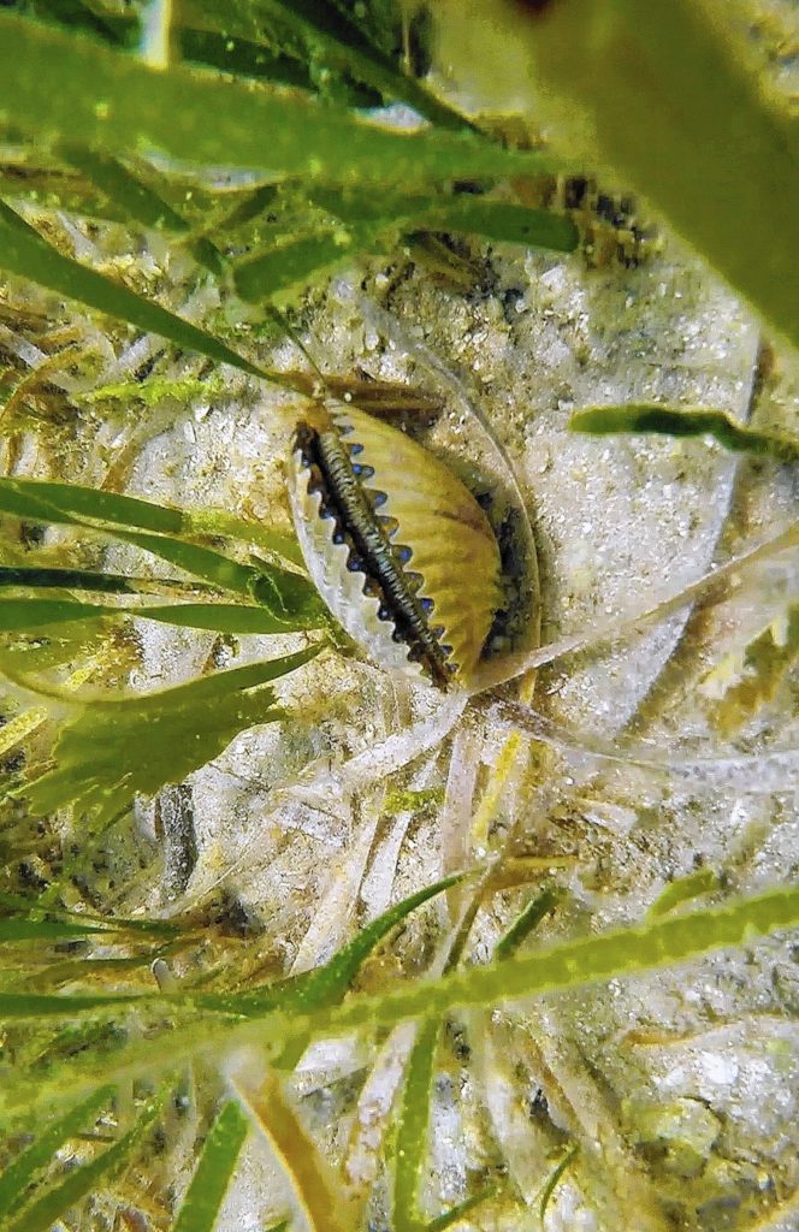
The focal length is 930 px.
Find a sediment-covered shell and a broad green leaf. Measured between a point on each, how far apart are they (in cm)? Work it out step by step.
Sediment-covered shell: pixel (395, 544), depth ~ 16.3 cm
Broad green leaf: pixel (154, 739), depth ~ 18.2 cm
Gap across the image ~ 6.0 cm
Depth gap = 18.2 - 16.3 = 1.9 cm
Straight-line distance = sqrt(gap across the image**2 + depth gap**2) = sqrt(6.0**2 + 1.9**2) = 6.3 cm
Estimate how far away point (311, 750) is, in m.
0.197
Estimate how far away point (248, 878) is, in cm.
20.7
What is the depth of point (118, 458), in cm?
21.9
